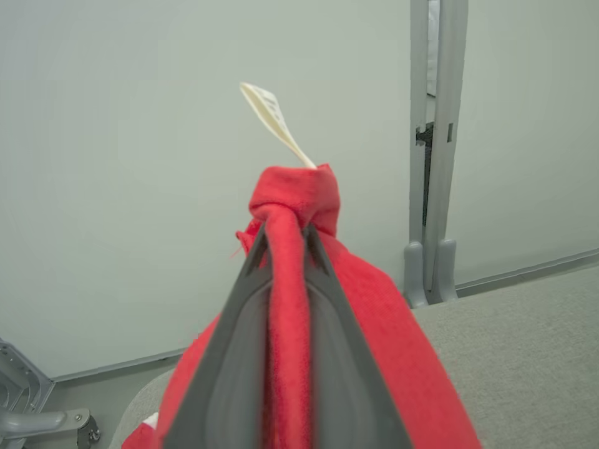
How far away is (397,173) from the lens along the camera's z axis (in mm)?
601

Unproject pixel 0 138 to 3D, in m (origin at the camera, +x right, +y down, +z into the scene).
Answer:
(-0.481, -0.139, 0.437)

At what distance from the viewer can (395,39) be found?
47.2 centimetres

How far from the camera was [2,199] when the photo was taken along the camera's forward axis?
1.603 ft

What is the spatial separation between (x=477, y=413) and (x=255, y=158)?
1.472 ft

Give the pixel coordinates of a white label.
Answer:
[271,115]

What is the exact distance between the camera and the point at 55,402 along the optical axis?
74.1 cm

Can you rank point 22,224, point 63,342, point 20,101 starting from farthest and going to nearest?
point 63,342
point 22,224
point 20,101

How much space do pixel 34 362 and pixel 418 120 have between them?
1043 mm

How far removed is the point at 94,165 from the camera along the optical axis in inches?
19.23

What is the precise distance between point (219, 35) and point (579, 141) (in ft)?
2.290

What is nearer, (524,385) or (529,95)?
(524,385)

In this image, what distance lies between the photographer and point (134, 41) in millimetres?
408

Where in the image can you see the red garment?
(287,206)

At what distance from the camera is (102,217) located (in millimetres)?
541

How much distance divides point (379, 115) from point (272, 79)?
193 millimetres

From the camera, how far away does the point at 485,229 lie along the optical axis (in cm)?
69.6

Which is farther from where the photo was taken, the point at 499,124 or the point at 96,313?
the point at 96,313

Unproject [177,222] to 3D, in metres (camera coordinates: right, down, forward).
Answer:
(-0.235, -0.005, 0.573)
